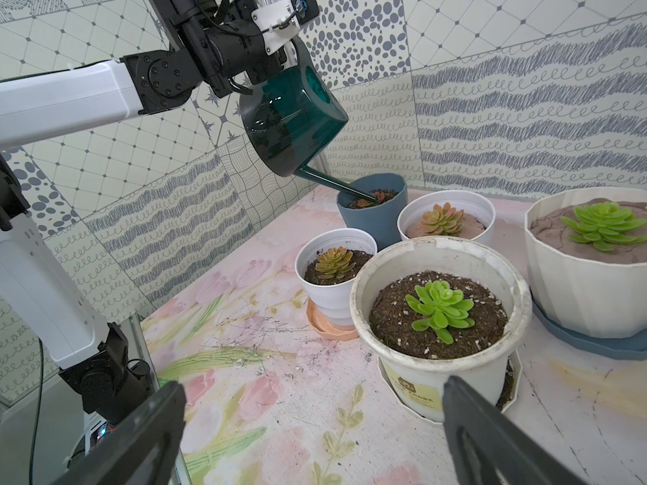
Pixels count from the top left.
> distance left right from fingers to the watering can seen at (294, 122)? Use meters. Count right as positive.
-0.030
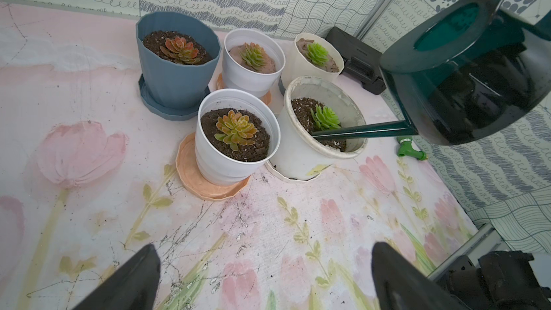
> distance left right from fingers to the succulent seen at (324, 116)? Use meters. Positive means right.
0.110
